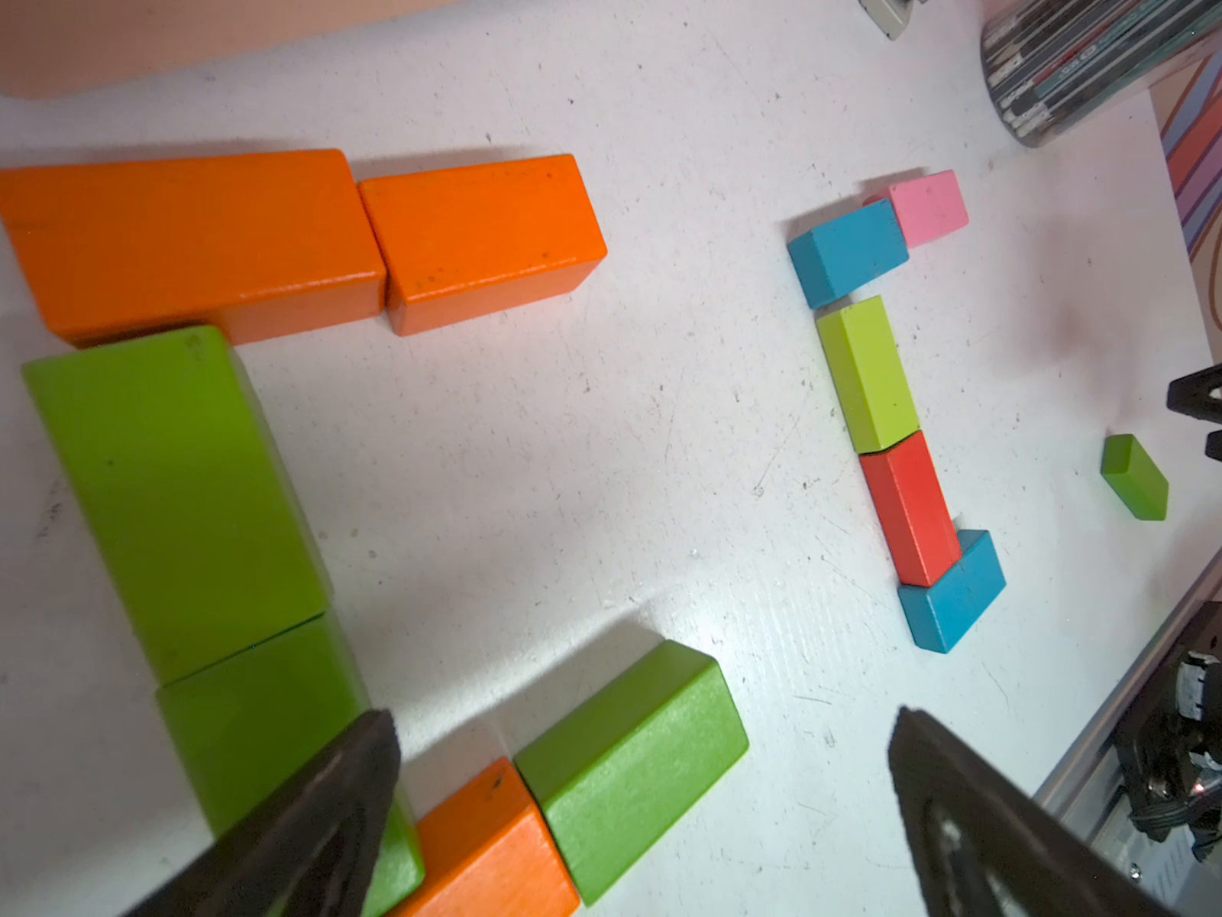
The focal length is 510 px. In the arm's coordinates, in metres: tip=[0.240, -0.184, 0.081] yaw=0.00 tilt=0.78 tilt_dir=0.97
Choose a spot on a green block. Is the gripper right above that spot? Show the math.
Green block: at (632, 763)
Going straight down, the gripper lands at: (530, 663)
Offset right in the image ≈ 0.020 m
Offset up in the image ≈ -0.020 m
Image right, in the arm's axes = (cos(yaw), sin(yaw)) = (cos(0.00), sin(0.00)) = (1.000, 0.000)
Image up, in the arm's axes = (-sin(yaw), cos(yaw)) = (0.000, 1.000)
Move = offset right * image right + offset up * image up = 0.020 * (1.000, 0.000) + (-0.020) * (0.000, 1.000) = (0.020, -0.020) m
New position = tip + move = (0.240, -0.184) + (0.020, -0.020) = (0.260, -0.204) m
Length of the move = sqrt(0.020^2 + (-0.020)^2) = 0.028 m
Lined up (within 0.02 m)? 0.028 >= 0.02, so no
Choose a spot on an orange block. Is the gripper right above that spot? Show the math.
Orange block: at (490, 850)
Going straight down, the gripper lands at: (530, 663)
Offset right in the image ≈ -0.016 m
Offset up in the image ≈ -0.031 m
Image right, in the arm's axes = (cos(yaw), sin(yaw)) = (cos(0.00), sin(0.00)) = (1.000, 0.000)
Image up, in the arm's axes = (-sin(yaw), cos(yaw)) = (0.000, 1.000)
Move = offset right * image right + offset up * image up = -0.016 * (1.000, 0.000) + (-0.031) * (0.000, 1.000) = (-0.016, -0.031) m
New position = tip + move = (0.240, -0.184) + (-0.016, -0.031) = (0.224, -0.215) m
Length of the move = sqrt((-0.016)^2 + (-0.031)^2) = 0.035 m
Lined up (within 0.02 m)? 0.035 >= 0.02, so no
